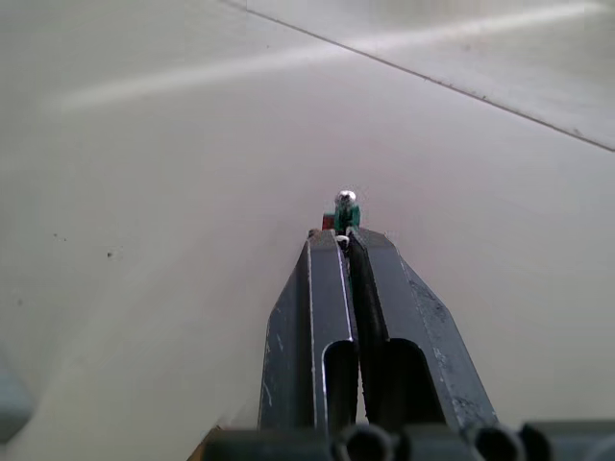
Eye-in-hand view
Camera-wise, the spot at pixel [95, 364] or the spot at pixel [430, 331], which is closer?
spot at pixel [430, 331]

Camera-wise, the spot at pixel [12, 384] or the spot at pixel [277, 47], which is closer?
spot at pixel [12, 384]

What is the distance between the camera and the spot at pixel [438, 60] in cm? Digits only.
18.5

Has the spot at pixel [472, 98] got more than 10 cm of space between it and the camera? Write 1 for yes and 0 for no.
1

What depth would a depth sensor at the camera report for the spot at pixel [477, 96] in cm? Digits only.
16.9

